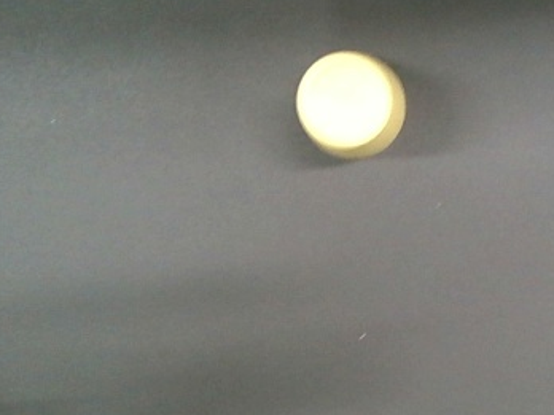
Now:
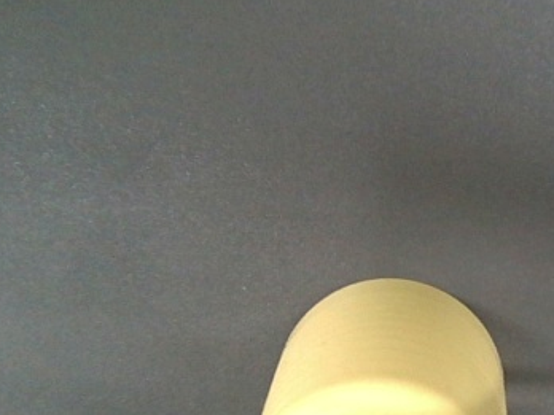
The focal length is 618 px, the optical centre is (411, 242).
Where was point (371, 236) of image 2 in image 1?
[327, 35]
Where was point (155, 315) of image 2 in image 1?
[235, 89]
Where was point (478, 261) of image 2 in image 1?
[378, 40]
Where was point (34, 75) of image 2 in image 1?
out of view
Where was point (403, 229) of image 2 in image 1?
[342, 30]
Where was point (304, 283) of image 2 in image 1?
[301, 63]
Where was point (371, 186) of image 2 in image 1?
[324, 12]
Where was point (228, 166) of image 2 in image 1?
[257, 13]
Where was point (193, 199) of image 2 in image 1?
[243, 31]
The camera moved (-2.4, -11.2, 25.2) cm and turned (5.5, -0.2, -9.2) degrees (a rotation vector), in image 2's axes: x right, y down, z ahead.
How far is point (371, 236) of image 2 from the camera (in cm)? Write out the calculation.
Same point in image 1: (327, 35)
Lens distortion: small
Corrected for the turn = (327, 35) rotated by (-5.5, 0.2, 9.2) degrees = (360, 89)
Disparity in y = 89 - 236 = -147 px
Pixels from centre = 89 - 242 = -153 px
Depth = (focal length * move down - pixels from centre * move ahead) / disparity = (618 * (-11.2) - (-153) * 25.2) / (-147) = (-6921.6 - (-3855.6)) / (-147) = -3066 / (-147) = 20.9 cm
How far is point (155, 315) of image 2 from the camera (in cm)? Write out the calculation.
Same point in image 1: (235, 89)
Lens distortion: small
Corrected for the turn = (235, 89) rotated by (-5.5, 0.2, 9.2) degrees = (262, 125)
Disparity in y = 125 - 315 = -190 px
Pixels from centre = 125 - 242 = -117 px
Depth = (focal length * move down - pixels from centre * move ahead) / disparity = (618 * (-11.2) - (-117) * 25.2) / (-190) = (-6921.6 - (-2948.4)) / (-190) = -3973.2 / (-190) = 20.9 cm
